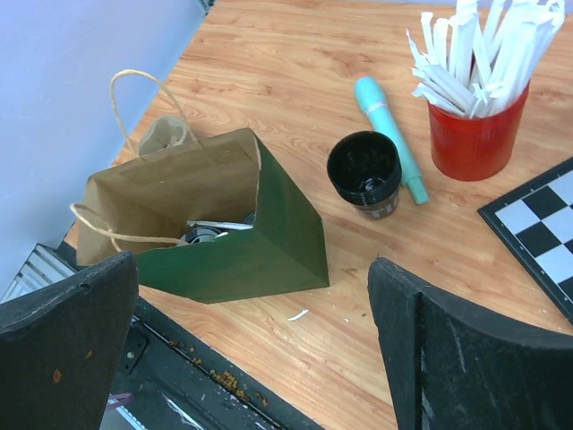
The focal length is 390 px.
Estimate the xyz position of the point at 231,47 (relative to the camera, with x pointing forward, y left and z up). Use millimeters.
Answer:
(848, 123, 373)

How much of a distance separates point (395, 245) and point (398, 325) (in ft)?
1.525

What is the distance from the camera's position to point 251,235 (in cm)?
35.2

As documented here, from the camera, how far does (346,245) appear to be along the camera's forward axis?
0.586 metres

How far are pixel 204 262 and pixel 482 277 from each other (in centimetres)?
35.5

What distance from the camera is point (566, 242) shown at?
1.546ft

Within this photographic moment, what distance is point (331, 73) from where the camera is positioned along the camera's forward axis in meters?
0.720

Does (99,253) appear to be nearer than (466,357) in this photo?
No

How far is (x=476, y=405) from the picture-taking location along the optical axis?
72 millimetres

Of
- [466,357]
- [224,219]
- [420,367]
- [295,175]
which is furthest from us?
[295,175]

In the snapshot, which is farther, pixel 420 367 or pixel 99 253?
pixel 99 253

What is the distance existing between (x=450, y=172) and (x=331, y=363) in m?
0.315

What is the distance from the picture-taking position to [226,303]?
0.620m

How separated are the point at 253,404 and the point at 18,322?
545 millimetres

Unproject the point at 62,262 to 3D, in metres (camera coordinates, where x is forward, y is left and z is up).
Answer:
(0.791, 0.478, -0.100)

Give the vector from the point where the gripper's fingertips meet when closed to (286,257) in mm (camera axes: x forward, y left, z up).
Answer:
(275, -12, -29)

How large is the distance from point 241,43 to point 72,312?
0.847 meters

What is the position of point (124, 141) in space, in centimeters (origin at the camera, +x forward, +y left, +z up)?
(92.4, 40.0, 18.0)

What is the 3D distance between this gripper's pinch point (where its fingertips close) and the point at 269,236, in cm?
21.9

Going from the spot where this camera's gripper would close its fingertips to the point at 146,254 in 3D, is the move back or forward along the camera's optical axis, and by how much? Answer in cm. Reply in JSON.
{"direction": "forward", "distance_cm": 23.4}

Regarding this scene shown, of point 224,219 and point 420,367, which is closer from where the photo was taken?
point 420,367

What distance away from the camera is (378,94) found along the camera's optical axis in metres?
0.621

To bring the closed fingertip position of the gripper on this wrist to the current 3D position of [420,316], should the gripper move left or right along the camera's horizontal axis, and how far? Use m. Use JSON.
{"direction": "right", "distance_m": 0.047}

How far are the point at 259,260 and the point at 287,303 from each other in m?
0.181

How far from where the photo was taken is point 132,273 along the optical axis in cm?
13.8

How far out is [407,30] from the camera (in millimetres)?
695

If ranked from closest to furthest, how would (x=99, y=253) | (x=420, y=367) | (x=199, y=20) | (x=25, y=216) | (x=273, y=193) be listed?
(x=420, y=367) < (x=273, y=193) < (x=99, y=253) < (x=25, y=216) < (x=199, y=20)
